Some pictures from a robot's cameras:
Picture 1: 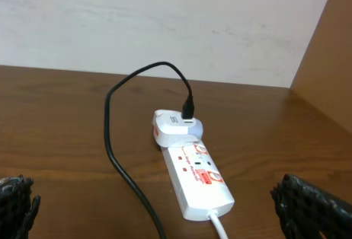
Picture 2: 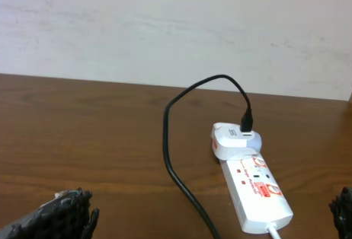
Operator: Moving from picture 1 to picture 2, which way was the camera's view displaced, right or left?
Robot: left
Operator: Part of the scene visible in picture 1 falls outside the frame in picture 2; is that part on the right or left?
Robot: right
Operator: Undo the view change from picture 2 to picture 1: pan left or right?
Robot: left
